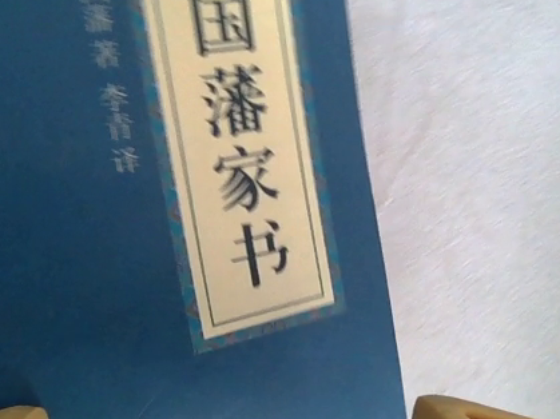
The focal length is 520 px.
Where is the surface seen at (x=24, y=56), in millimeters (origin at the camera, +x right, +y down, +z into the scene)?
(-43, -26, 84)

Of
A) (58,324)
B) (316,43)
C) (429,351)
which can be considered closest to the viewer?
(58,324)

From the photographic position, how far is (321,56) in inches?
4.45

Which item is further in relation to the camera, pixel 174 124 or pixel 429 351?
pixel 429 351

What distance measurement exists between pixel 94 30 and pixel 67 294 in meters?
0.047

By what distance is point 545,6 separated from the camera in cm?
16.6

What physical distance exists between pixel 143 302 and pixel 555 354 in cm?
14.1

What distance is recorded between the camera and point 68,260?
88 millimetres

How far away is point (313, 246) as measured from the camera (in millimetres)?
113

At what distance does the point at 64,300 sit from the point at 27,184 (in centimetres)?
2.1

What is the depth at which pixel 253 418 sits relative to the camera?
0.106m

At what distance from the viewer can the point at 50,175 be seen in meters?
0.087

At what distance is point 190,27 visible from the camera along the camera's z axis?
0.099 meters

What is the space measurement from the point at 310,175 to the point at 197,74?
3.2 centimetres

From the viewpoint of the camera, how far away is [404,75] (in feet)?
0.459

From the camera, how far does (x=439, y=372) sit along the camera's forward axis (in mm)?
149

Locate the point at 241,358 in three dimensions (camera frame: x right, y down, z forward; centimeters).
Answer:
(-0.8, 3.0, 10.5)

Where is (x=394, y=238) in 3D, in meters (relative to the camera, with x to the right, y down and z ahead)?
(0.029, 0.008, 0.140)

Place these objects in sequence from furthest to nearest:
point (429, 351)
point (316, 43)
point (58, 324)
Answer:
point (429, 351)
point (316, 43)
point (58, 324)

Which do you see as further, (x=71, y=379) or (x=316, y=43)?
(x=316, y=43)

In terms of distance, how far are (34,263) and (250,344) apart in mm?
45

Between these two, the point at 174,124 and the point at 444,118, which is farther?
the point at 444,118
